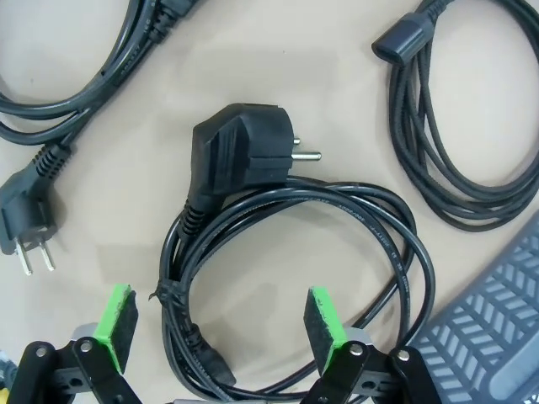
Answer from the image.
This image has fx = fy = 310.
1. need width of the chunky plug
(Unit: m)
0.046 metres.
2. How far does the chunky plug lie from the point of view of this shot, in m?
0.118 metres.
